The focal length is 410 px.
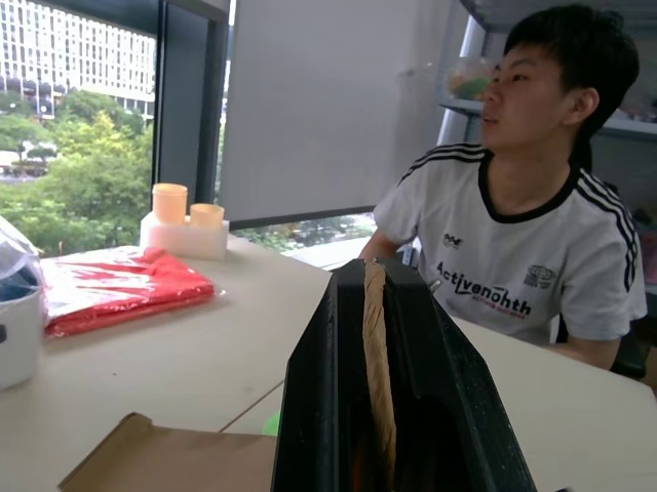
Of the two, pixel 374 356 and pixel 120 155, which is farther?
pixel 120 155

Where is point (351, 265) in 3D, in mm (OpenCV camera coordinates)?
(5, 4, 88)

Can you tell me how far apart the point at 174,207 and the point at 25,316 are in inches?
14.77

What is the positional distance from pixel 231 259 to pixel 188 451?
1.624 ft

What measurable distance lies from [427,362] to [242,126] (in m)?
0.97

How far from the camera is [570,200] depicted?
711 mm

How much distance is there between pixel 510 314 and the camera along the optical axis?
79.3 cm

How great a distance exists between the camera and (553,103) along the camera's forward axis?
2.083 feet

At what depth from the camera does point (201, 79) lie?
0.86 m

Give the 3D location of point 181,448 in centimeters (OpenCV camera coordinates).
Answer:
(-12.0, 16.6, 32.5)

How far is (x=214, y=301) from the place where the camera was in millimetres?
593

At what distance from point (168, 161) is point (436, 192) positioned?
591mm

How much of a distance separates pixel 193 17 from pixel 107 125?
28.2cm

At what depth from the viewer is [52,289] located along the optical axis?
489 millimetres

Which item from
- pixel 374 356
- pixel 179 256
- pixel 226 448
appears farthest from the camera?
pixel 179 256

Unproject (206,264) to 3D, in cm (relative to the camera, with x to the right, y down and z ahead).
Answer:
(-21.9, 3.5, 72.8)

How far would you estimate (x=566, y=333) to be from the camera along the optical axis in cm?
76.5

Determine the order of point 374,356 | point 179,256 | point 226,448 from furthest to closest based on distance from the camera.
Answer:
point 179,256 → point 226,448 → point 374,356

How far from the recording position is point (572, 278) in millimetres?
713

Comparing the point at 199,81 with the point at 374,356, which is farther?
the point at 199,81

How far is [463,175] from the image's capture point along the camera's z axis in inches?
32.17

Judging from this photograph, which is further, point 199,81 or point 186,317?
point 199,81

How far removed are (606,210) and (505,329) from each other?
287mm
